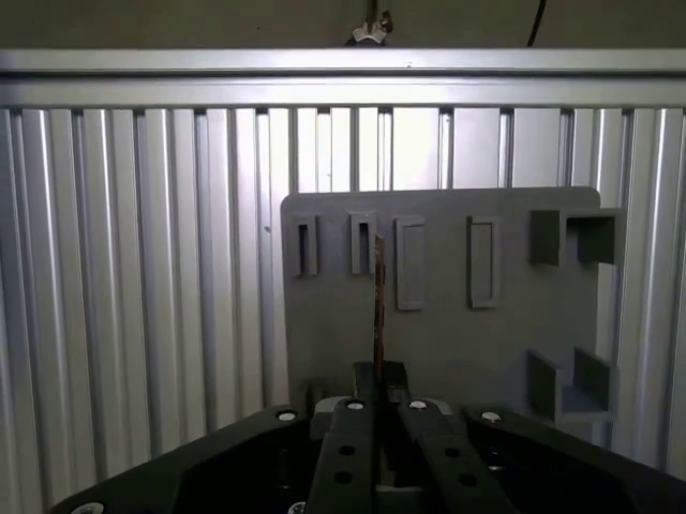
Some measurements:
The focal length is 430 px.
What distance separates the spot at [542, 410] from the camera in centimetres? Reply in plain English.
Answer: The camera's distance to the spot at [542, 410] comes out to 26.2 centimeters.
The spot at [577, 240] is how far from the camera in centimetres? Reply in plain English.
Answer: From where the picture was taken, the spot at [577, 240] is about 27.3 centimeters away.
distance from camera to the spot at [483, 144] in centimetres? Reply in plain English.
Answer: Looking through the camera, the spot at [483, 144] is about 27.3 centimeters away.
What's the camera's distance to the spot at [367, 484] in centimetres? Reply in plain English.
Answer: In camera coordinates, the spot at [367, 484] has a depth of 8.1 centimeters.
how far away is the spot at [250, 299] from the camera in this shot
I need it in centimetres. Reply in plain English.
Answer: From the viewpoint of this photo, the spot at [250, 299] is 28.4 centimeters away.
Depth reading at the spot at [632, 449] in centimetres? Reply in plain English.
Answer: In camera coordinates, the spot at [632, 449] has a depth of 29.5 centimeters.
Is the spot at [95, 464] less than 20 centimeters out from the lens?
Answer: No
